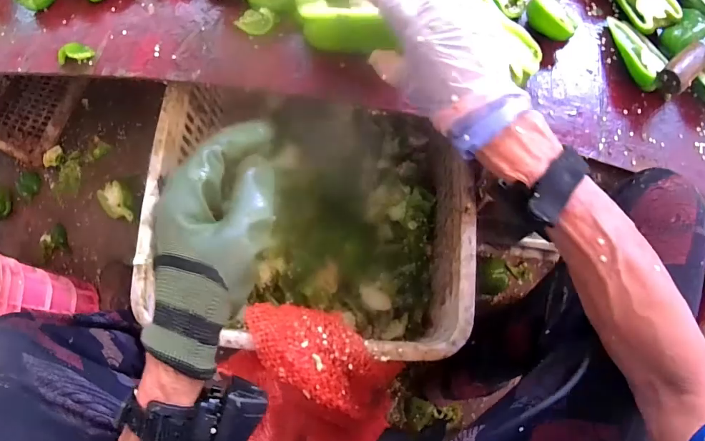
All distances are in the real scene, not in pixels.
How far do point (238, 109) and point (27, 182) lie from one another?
0.544 metres

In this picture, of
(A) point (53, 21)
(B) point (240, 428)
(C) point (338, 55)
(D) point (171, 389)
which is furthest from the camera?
(A) point (53, 21)

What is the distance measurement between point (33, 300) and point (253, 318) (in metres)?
0.396

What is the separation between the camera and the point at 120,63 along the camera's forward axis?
0.424m

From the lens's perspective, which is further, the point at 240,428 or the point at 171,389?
the point at 240,428

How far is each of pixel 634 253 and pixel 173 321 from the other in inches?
11.57

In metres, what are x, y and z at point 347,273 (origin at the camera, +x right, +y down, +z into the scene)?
(-0.006, 0.072, 0.597)

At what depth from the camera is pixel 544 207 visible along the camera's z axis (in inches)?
10.38

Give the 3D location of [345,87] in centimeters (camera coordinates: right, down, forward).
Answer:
(-0.5, -12.7, 40.8)

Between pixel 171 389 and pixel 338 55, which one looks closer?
pixel 171 389

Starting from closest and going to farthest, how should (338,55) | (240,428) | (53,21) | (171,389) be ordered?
1. (171,389)
2. (240,428)
3. (338,55)
4. (53,21)

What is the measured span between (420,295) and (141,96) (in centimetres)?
70.5

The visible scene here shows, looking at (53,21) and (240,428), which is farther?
(53,21)

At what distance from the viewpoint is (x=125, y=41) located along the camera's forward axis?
43.2 centimetres

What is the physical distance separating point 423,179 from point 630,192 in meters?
0.350

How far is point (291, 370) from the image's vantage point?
0.376m

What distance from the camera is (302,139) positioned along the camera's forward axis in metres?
0.666

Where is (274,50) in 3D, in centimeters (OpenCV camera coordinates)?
(-7.6, -17.3, 41.9)

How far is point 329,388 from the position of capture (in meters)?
0.385

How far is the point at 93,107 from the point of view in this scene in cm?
82.7

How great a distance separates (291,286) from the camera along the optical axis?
57.8 centimetres

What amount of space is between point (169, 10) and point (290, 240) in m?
0.346

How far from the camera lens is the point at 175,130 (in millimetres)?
494
